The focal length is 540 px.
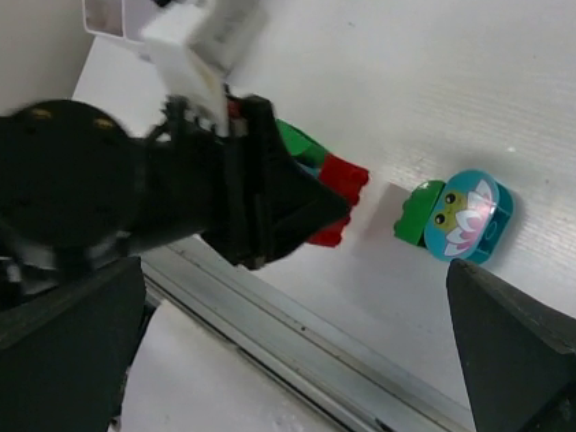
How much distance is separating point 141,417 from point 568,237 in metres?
0.426

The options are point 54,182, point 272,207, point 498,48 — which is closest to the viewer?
point 54,182

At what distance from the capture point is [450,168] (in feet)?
1.257

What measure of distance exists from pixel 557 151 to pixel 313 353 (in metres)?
0.239

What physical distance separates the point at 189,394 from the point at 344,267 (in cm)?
19.7

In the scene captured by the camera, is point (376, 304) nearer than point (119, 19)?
Yes

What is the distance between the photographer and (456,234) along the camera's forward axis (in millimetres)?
339

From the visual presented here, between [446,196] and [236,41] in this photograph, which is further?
[446,196]

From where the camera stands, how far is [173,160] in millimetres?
277

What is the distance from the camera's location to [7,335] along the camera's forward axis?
0.304 feet

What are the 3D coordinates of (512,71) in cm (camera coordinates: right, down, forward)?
(15.8, -10.1, 36.6)

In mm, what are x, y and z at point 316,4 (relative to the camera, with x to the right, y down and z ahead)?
(27, -198, 498)

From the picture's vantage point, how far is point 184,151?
0.924 feet

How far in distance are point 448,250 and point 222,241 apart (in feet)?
0.471

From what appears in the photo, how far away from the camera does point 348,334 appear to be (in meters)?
0.414

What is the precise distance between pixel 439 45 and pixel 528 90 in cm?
8.3

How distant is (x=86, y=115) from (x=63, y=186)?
29 mm

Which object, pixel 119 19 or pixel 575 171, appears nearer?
pixel 575 171

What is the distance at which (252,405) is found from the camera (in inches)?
17.77

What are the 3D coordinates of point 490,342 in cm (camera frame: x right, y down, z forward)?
(4.2, 2.6, 11.0)

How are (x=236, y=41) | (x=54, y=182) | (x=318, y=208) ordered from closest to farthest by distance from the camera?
1. (x=54, y=182)
2. (x=236, y=41)
3. (x=318, y=208)

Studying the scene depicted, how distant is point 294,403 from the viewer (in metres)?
0.427

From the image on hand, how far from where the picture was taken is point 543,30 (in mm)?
357
